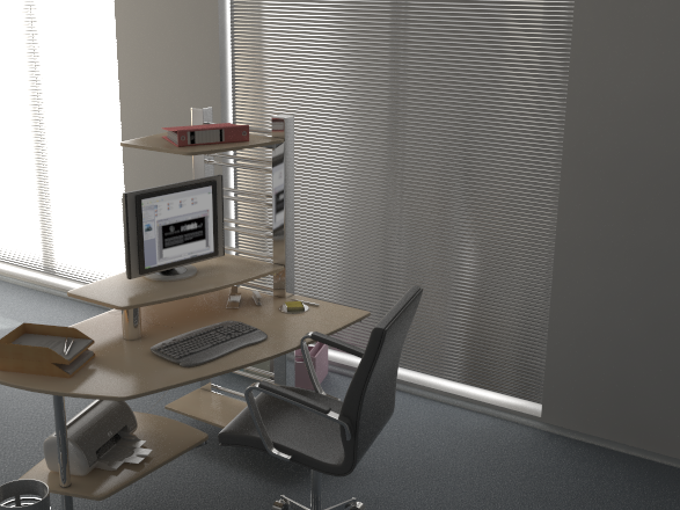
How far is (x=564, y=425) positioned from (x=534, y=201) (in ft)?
3.63

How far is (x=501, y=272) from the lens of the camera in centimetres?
514

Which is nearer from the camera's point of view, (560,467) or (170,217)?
(170,217)

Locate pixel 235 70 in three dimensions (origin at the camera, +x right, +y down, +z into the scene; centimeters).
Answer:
(-58, -103, 575)

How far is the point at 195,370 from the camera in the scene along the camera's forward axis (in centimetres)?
392

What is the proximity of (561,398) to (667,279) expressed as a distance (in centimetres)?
81

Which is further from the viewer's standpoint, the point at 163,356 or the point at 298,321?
the point at 298,321

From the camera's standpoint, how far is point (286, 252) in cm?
468

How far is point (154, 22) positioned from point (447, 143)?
6.36 ft

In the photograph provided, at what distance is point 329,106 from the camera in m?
5.47

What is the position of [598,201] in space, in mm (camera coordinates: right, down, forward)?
(1155, -240, 4714)

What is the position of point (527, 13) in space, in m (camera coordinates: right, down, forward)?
(0.85, -1.09, 4.76)

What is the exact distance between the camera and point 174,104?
5.97 m

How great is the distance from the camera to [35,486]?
3807mm

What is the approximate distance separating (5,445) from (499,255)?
8.47 ft

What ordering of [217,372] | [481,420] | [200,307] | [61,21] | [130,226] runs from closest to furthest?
[217,372]
[130,226]
[200,307]
[481,420]
[61,21]

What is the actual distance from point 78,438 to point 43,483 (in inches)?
10.7

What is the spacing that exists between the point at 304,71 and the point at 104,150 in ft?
5.43

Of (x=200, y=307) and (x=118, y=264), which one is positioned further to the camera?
(x=118, y=264)

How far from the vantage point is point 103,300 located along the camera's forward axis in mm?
4195

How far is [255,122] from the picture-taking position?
18.9ft

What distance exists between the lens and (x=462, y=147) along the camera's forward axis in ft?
16.7

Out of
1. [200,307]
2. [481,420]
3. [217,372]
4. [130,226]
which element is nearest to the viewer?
[217,372]
